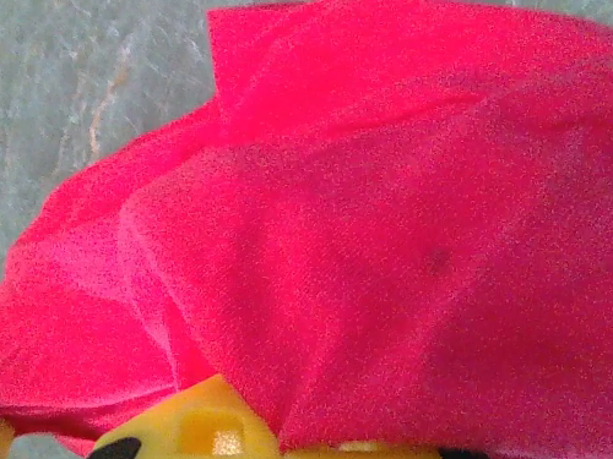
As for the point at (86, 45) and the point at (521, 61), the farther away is the point at (86, 45).
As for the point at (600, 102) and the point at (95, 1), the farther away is the point at (95, 1).
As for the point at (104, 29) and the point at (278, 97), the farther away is the point at (104, 29).
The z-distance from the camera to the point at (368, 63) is eight inches.
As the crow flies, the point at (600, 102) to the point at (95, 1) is twelve inches.
